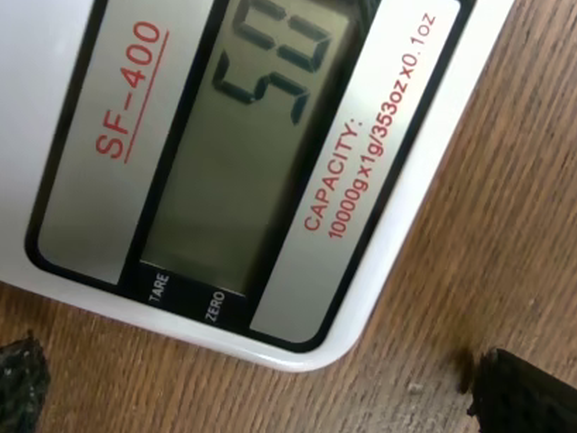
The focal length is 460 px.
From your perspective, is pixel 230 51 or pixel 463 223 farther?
pixel 463 223

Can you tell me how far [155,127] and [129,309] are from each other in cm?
3.2

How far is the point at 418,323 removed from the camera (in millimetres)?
100

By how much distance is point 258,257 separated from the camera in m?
0.080

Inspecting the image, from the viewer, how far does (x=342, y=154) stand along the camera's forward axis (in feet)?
0.254

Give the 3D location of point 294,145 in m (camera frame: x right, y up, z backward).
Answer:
(0.001, 0.012, -0.077)

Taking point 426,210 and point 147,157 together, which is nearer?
point 147,157

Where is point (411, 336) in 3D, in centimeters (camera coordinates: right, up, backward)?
(2.7, -2.6, -10.1)

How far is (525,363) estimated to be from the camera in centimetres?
8.7

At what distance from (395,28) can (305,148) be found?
24mm

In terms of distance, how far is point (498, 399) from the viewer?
0.093 metres

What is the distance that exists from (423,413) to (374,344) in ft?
0.066

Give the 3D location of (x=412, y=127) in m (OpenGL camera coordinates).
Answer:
(0.021, 0.015, -0.077)

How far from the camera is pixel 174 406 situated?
106mm

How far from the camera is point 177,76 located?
72 millimetres

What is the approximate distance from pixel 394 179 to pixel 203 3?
0.138 ft

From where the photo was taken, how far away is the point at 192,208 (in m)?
0.077

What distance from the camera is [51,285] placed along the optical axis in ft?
0.255

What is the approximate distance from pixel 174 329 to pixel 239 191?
28mm

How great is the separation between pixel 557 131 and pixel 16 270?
0.104 metres
